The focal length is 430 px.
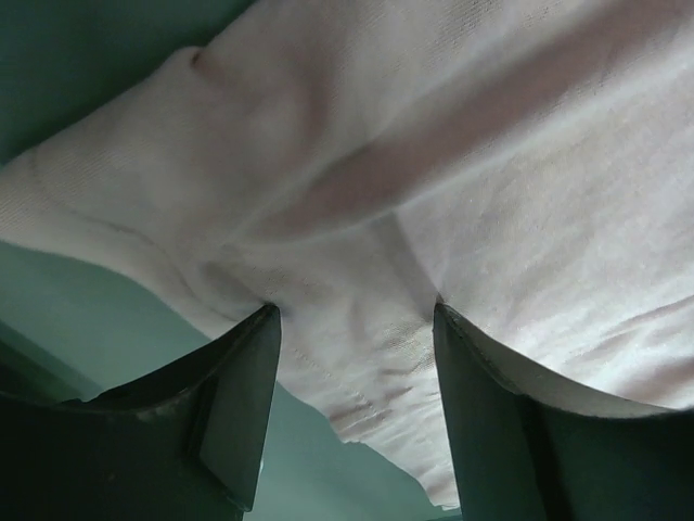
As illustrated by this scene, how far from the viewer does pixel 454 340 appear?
0.376 feet

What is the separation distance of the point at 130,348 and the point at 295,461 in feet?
0.42

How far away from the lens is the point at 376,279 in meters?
0.14

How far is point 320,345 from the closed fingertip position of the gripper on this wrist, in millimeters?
26

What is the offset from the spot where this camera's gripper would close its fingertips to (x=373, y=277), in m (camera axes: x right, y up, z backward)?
(0.006, 0.014, 0.006)

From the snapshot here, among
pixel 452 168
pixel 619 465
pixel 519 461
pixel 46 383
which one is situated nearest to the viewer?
pixel 619 465

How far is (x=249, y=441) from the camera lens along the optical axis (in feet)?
0.36

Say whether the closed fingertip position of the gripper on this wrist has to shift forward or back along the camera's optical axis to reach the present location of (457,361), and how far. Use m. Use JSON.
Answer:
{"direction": "back", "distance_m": 0.038}

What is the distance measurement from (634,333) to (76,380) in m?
0.24

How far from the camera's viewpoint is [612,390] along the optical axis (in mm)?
190

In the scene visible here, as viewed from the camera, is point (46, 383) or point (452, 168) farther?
point (46, 383)

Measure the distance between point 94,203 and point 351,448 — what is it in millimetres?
192

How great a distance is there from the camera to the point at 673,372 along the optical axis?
18.1cm

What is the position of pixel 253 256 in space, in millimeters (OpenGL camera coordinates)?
(-31, 1, -134)

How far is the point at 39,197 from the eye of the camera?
0.11 m

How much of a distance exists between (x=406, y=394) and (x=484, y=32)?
5.72 inches

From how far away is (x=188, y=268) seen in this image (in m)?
0.14

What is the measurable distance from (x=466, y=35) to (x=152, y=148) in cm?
8.0

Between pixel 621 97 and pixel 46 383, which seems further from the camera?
pixel 46 383

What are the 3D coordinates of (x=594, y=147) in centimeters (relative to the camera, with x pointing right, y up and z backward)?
(6.4, 3.0, -11.0)

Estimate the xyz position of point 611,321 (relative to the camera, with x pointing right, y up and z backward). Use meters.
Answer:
(0.095, -0.022, -0.155)

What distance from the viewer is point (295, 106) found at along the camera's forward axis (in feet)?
0.34

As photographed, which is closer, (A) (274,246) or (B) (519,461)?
(B) (519,461)

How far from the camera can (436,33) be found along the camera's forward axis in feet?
0.30

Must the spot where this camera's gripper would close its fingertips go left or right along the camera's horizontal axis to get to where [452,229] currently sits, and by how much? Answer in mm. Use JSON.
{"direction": "right", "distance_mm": 29}

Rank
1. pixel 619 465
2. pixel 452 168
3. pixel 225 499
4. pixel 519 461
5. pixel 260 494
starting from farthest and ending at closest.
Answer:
pixel 260 494
pixel 452 168
pixel 225 499
pixel 519 461
pixel 619 465
